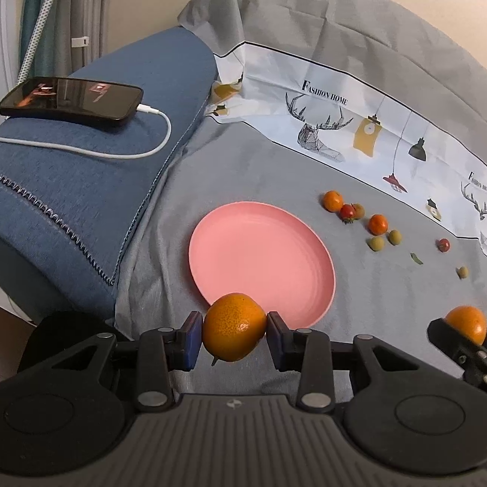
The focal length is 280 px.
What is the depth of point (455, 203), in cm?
63.7
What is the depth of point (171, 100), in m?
0.35
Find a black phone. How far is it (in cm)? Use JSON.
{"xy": [86, 102], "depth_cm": 22.7}
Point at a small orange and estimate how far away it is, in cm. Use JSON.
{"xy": [469, 320], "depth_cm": 13.5}
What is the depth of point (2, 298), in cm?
60.5
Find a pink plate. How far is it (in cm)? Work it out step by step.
Location: (254, 249)
Opposite edges: (191, 239), (335, 283)
Apparent span = sqrt((335 - 191)^2 + (283 - 239)^2) = 151 px
Real span: about 20.3 cm
Depth = focal length * real span / apparent span = 280 * 20.3 / 151 = 37.6 cm
